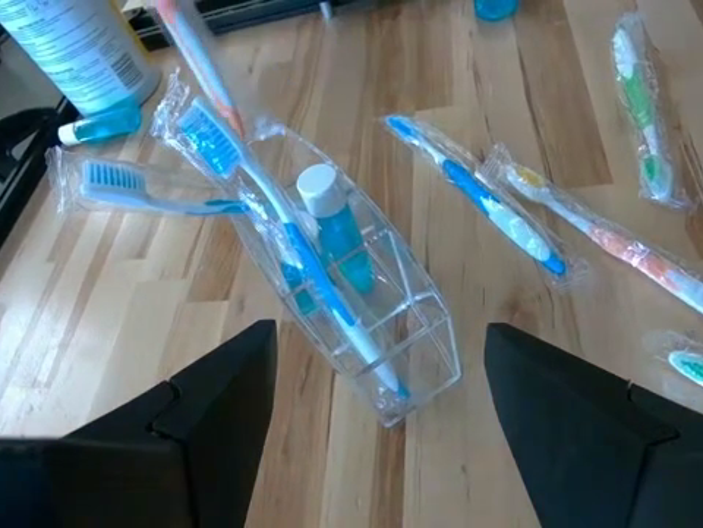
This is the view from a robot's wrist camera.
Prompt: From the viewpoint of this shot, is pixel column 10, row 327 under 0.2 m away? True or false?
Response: false

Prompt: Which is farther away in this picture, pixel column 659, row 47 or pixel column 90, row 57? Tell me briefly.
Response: That's pixel column 90, row 57.

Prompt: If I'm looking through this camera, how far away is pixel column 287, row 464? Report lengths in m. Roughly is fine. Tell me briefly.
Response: Maybe 0.27 m.

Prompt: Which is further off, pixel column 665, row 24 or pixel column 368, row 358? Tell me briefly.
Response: That's pixel column 665, row 24.

